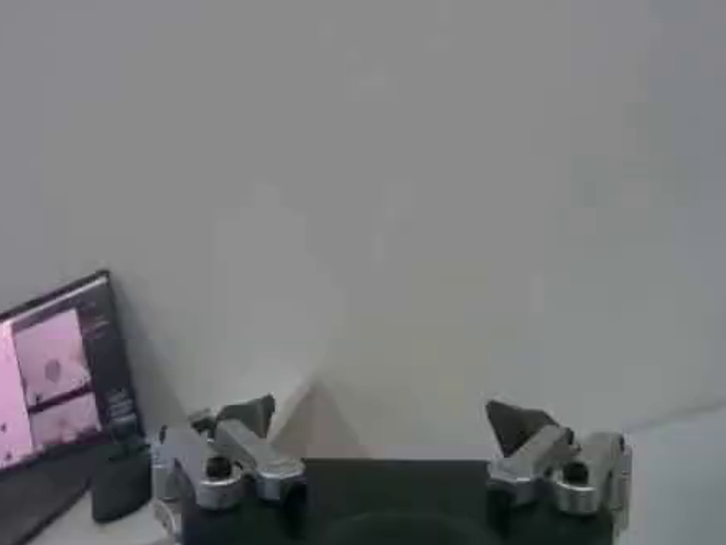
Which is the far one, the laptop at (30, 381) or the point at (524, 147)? the laptop at (30, 381)
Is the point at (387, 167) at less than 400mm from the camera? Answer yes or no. no
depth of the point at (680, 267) about 649mm
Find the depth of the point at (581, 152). about 651mm
